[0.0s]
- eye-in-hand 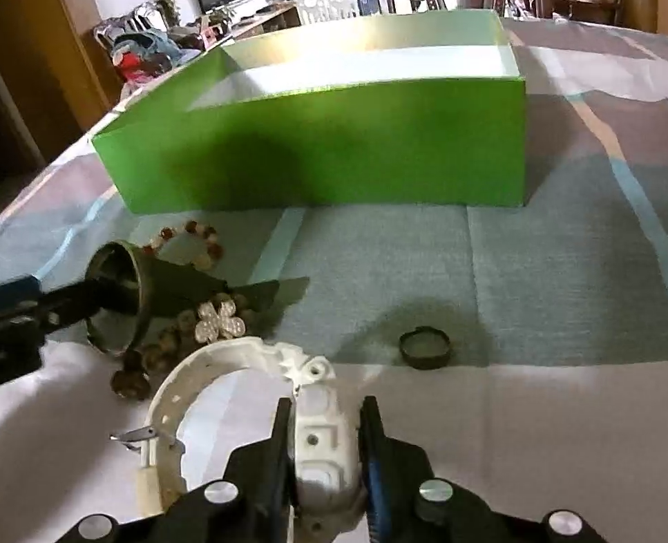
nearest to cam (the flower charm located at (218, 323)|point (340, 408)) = point (340, 408)
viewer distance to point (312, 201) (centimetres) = 25.0
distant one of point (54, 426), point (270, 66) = point (270, 66)
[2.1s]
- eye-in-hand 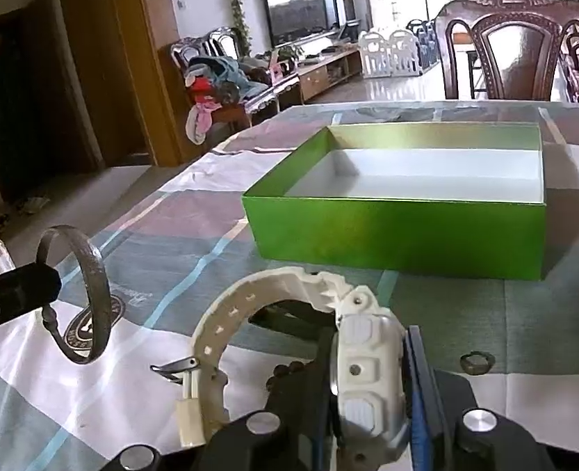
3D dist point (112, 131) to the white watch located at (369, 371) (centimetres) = 435.1
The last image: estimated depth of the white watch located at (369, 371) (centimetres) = 9.1
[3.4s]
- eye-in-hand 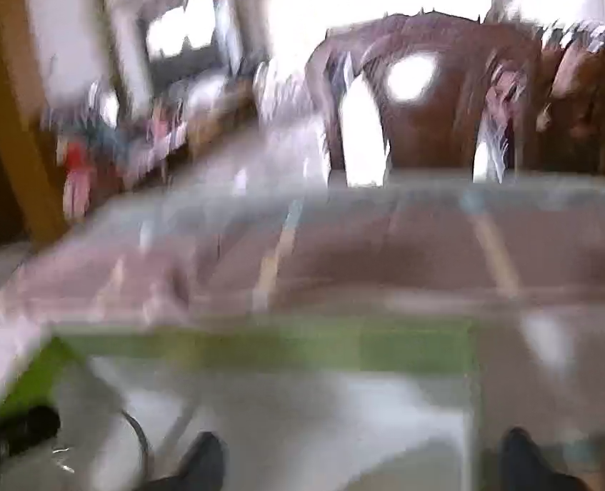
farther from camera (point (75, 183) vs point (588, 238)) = point (75, 183)
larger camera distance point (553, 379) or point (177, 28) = point (177, 28)
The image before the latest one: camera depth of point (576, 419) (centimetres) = 19.7
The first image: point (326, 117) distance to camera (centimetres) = 20.5
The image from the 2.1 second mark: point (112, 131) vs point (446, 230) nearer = point (446, 230)
